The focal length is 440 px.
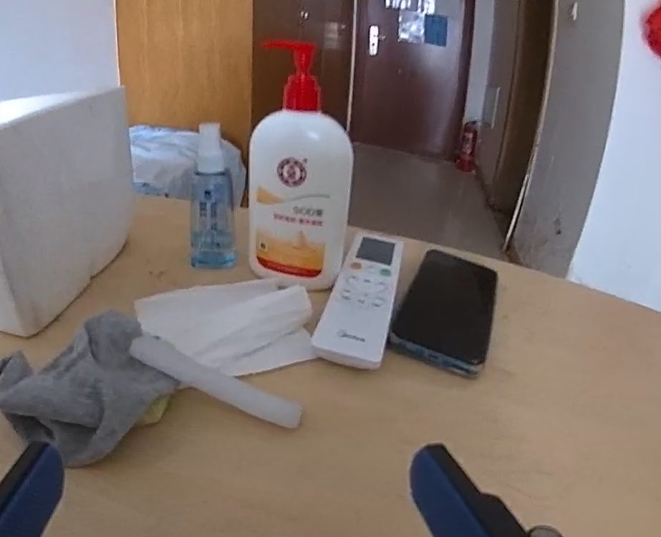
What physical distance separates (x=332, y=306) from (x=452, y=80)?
12.713ft

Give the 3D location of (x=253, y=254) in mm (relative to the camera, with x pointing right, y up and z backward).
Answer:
(-66, 12, -373)

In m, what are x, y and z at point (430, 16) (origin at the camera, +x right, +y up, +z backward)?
(0.981, 2.212, -3.362)

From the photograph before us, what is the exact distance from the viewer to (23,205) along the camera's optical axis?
0.801ft

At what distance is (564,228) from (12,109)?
1.766 m

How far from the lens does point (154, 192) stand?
1.250 metres

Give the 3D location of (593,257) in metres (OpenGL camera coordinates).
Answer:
(0.997, 0.072, -1.437)

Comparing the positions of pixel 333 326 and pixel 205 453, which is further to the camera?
pixel 333 326

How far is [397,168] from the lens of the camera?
346.8 cm

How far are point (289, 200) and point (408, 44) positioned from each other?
12.548 ft

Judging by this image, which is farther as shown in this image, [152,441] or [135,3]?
[135,3]

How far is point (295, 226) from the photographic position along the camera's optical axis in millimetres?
342

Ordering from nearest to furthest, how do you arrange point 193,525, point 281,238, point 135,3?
point 193,525 → point 281,238 → point 135,3

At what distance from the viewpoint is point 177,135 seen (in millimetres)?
1589

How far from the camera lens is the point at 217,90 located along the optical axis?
156.0 centimetres

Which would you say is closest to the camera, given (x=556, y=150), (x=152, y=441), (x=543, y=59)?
(x=152, y=441)

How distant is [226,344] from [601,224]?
5.071 ft

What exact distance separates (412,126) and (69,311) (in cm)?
394.7

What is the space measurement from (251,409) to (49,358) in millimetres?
156

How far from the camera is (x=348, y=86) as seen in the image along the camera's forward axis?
371.7 cm

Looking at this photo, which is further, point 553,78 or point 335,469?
point 553,78

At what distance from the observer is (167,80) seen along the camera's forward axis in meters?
1.565

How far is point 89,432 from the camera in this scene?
0.196 meters
